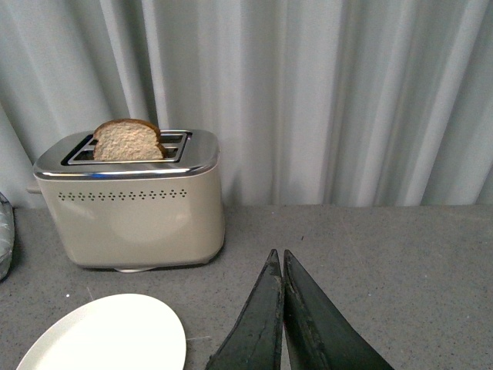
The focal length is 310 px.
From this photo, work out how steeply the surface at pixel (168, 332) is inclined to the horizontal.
~33 deg.
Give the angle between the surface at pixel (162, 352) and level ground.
~9 deg.
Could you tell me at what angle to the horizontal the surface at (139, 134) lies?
~81 deg.
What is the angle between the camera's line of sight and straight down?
~61 deg.
